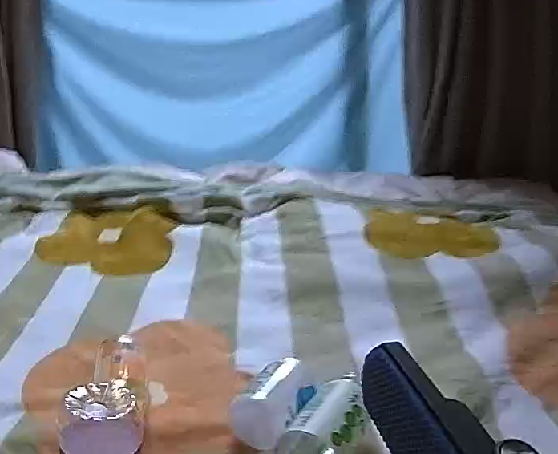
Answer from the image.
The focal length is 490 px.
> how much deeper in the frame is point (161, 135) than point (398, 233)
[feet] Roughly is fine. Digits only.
2
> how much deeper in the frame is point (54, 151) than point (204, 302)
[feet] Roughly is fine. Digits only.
2
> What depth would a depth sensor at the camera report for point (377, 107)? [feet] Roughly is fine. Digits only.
5
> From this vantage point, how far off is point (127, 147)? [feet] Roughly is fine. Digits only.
4
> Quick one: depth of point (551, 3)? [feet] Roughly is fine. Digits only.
4
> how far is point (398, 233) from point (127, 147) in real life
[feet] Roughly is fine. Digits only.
3
